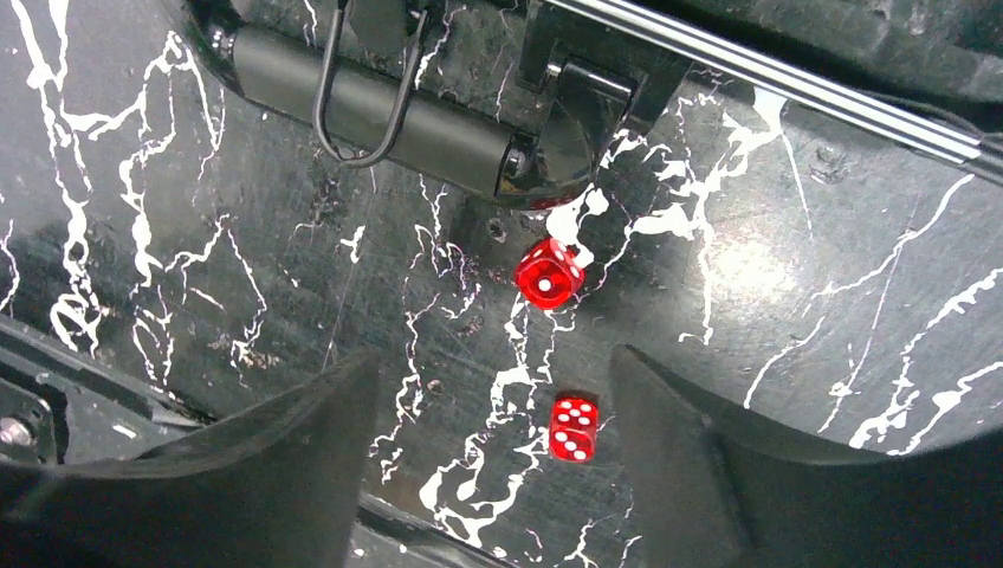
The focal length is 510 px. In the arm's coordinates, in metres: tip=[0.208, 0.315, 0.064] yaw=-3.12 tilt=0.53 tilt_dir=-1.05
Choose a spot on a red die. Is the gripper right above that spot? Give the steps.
Red die: at (548, 275)
Spot straight below the gripper: (512, 288)
Offset right in the image ≈ 0.015 m
Offset up in the image ≈ 0.014 m
Image right, in the arm's axes = (cos(yaw), sin(yaw)) = (cos(-3.12), sin(-3.12)) = (-1.000, -0.022)
Image up, in the arm's axes = (-sin(yaw), cos(yaw)) = (0.022, -1.000)
Move = offset right * image right + offset up * image up = 0.015 * (-1.000, -0.022) + 0.014 * (0.022, -1.000) = (-0.015, -0.014) m
New position = tip + move = (0.208, 0.315) + (-0.015, -0.014) = (0.193, 0.301) m
Length of the move = sqrt((-0.015)^2 + (-0.014)^2) = 0.021 m
Lined up (within 0.02 m)? 0.021 >= 0.02, so no
